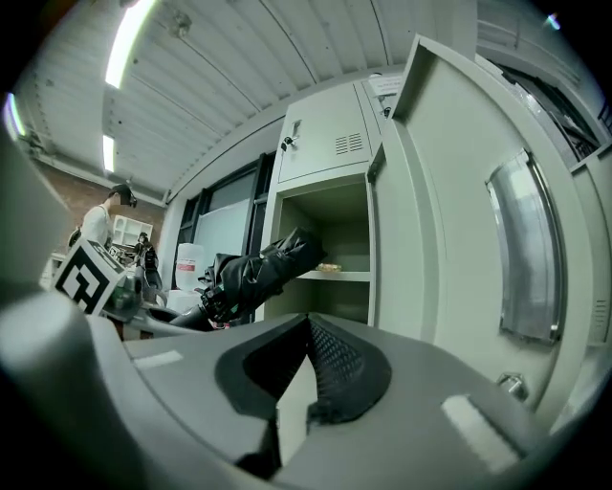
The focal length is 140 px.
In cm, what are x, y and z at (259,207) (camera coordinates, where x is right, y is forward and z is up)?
(-54.1, 153.4, 39.7)

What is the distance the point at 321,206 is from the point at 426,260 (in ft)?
1.294

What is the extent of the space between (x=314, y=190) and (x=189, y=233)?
3077 millimetres

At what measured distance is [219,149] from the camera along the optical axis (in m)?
1.706

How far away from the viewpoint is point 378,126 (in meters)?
0.283

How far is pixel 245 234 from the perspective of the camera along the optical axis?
1.440 m

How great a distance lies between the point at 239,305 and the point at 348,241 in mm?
582

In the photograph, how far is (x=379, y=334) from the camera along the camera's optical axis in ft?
0.230

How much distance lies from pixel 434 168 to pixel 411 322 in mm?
150

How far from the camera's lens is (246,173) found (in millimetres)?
1950

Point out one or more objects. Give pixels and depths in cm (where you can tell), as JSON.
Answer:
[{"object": "open locker door", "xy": [449, 219]}, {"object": "umbrella", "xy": [253, 273], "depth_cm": 18.6}]

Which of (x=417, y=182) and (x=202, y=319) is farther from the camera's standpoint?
(x=202, y=319)

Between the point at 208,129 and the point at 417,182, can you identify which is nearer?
the point at 417,182

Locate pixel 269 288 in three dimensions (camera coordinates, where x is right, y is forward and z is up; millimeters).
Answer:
(-55, 192, -64)

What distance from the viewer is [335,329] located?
7.9cm

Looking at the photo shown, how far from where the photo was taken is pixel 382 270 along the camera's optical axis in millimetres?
233

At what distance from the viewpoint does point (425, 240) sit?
111 mm

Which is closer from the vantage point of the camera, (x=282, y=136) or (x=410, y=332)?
(x=410, y=332)
